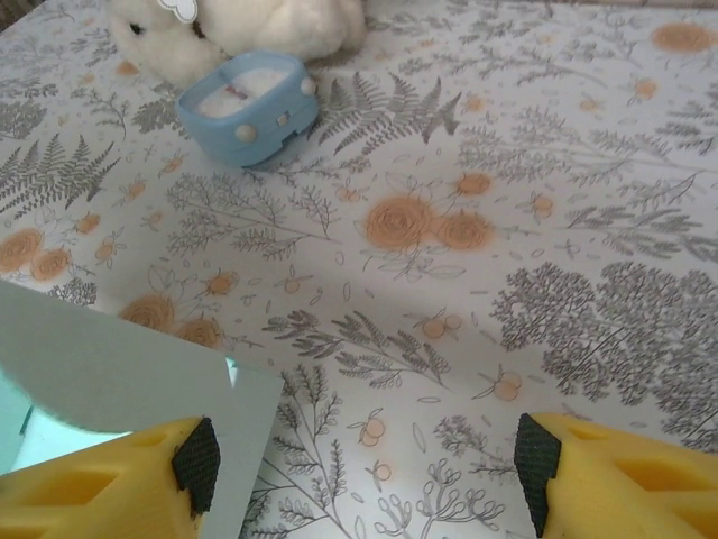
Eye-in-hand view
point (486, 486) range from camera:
19.2 centimeters.
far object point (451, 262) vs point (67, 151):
Point (67, 151).
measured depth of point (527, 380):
21.3 centimeters.
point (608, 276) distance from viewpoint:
23.5 centimeters.
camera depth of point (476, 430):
20.5 centimeters.
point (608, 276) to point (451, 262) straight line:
8.4 centimeters.
